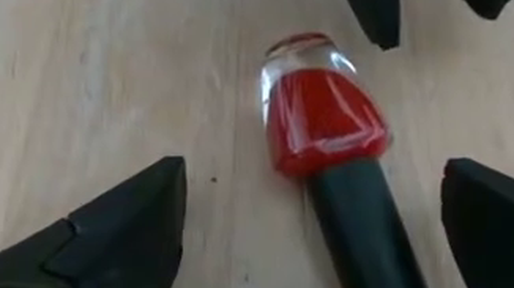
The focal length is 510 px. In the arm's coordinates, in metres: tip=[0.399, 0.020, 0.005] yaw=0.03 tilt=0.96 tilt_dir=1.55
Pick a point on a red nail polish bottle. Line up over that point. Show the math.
Red nail polish bottle: pixel (330, 156)
Where the gripper would land: (310, 174)
Error right in the image ≈ 0.003 m
Error up in the image ≈ 0.001 m
Image right, in the arm's axes = (cos(yaw), sin(yaw)) = (cos(0.03), sin(0.03)) = (1.000, 0.030)
Image up, in the arm's axes = (-sin(yaw), cos(yaw)) = (-0.030, 1.000)
Move = error right × image right + error up × image up = 0.003 × (1.000, 0.030) + 0.001 × (-0.030, 1.000) = (0.003, 0.001) m
New position = tip + move = (0.399, 0.020) + (0.003, 0.001) = (0.402, 0.021) m
Distance to move = √(0.003² + 0.001²) = 0.003 m
Lined up before moving (within 0.02 m)? 0.003 < 0.02, so yes
